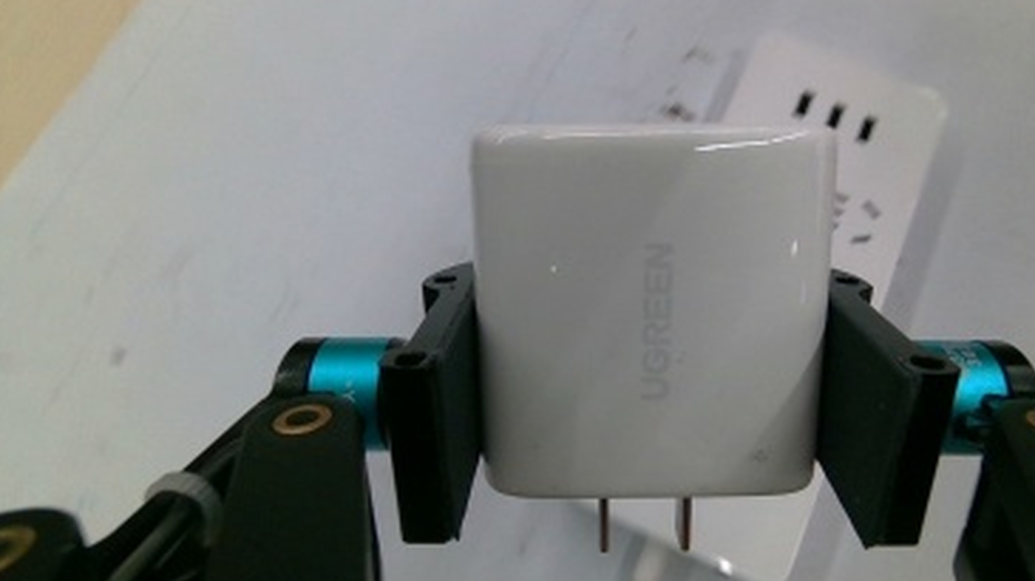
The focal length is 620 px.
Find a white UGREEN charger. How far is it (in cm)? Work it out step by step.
Location: (653, 225)
Edges: (653, 128), (653, 494)
Size in pixels = 494 - 128 = 366 px
Real size ≈ 5.5 cm
Distance = focal length × real size / size in pixels = 620 × 5.5 / 366 = 9.3 cm
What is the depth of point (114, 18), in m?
0.299
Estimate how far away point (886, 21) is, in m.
0.304
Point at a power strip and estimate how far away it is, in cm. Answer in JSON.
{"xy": [806, 86], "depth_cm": 26.1}
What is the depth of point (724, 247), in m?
0.088
